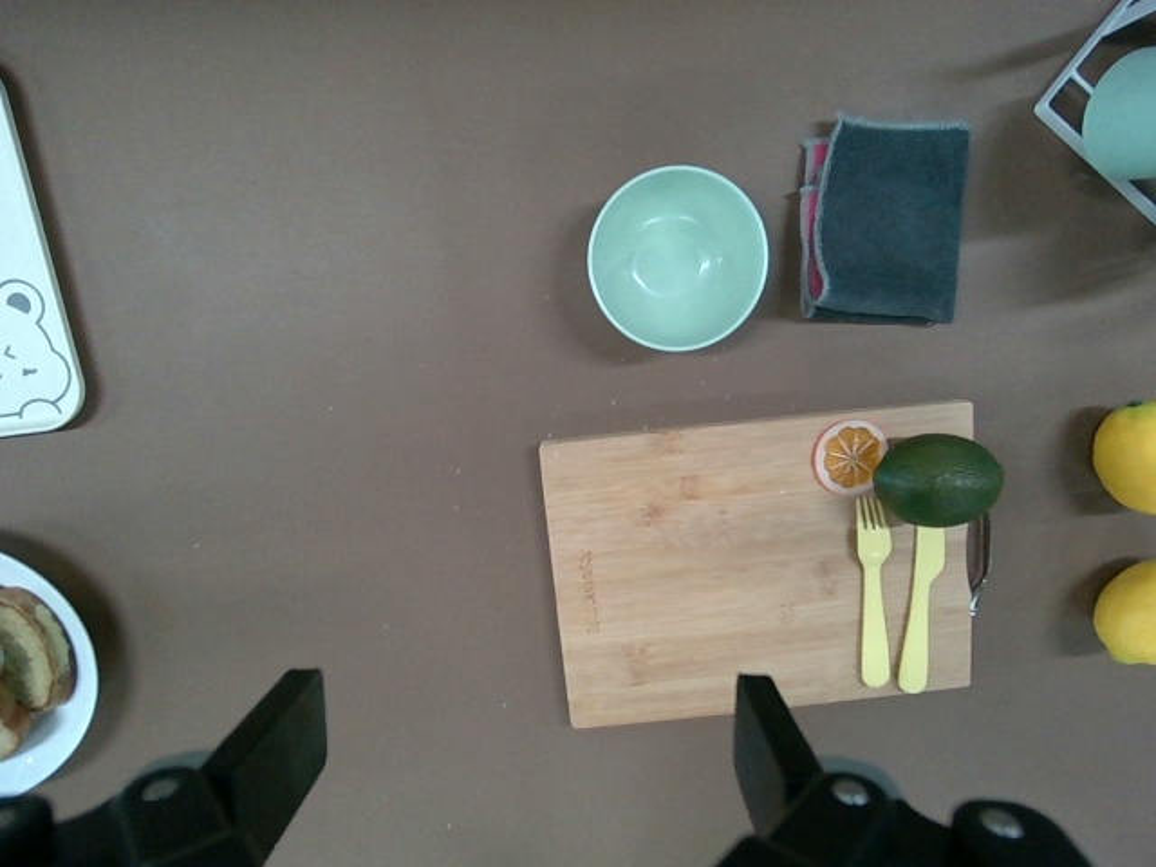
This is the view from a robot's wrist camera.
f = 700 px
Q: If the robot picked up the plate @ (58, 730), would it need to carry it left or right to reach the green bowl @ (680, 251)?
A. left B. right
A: B
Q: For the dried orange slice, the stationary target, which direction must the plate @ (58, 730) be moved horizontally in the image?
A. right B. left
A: A
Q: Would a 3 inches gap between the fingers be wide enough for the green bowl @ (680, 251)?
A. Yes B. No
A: B
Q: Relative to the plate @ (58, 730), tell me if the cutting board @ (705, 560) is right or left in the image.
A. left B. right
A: B
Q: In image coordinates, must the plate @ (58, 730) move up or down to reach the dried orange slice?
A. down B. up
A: B
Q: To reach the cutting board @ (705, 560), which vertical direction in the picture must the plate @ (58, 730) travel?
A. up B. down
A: A
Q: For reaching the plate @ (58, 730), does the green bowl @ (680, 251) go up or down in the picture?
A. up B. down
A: B
